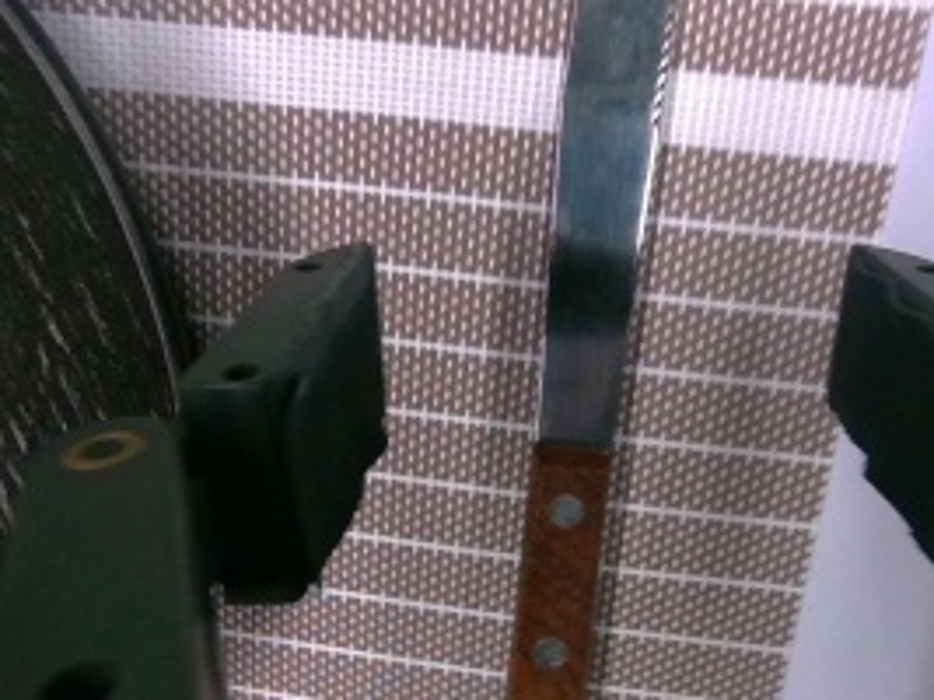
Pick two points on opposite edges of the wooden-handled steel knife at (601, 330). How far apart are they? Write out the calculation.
Real size ~ 1.4 cm
Edges: (548, 325), (631, 333)
Apparent size = sqrt((631 - 548)**2 + (333 - 325)**2) = 83 px
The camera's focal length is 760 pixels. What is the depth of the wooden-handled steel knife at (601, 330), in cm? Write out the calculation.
Depth = focal length * real size / apparent size = 760 * 1.4 / 83 = 12.8 cm
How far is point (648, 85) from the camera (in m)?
0.113
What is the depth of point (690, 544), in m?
0.137
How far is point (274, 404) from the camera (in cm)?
7.0
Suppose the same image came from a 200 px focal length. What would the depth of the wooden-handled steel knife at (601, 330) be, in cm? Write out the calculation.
Depth = focal length * real size / apparent size = 200 * 1.4 / 83 = 3.4 cm
